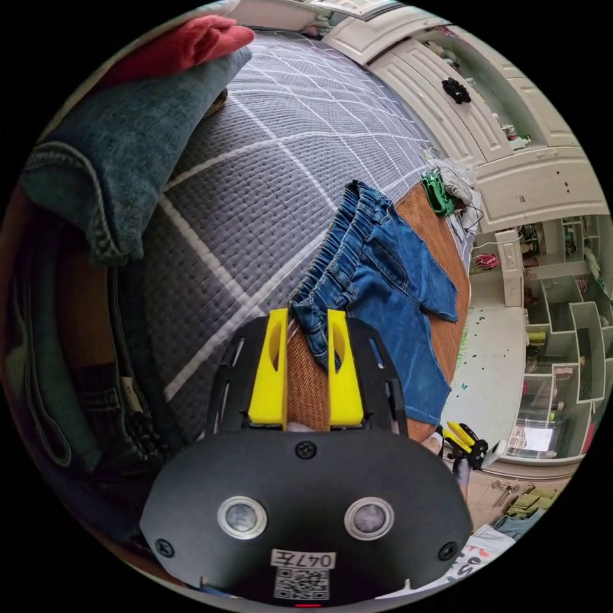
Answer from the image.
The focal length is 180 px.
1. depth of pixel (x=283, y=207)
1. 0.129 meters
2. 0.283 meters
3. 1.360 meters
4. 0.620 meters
2
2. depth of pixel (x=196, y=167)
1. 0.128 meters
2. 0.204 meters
2
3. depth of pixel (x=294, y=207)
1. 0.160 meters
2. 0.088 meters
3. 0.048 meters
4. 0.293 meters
4
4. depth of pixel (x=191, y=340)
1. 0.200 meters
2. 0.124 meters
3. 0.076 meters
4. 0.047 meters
1
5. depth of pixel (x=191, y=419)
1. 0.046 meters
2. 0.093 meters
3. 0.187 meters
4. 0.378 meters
3
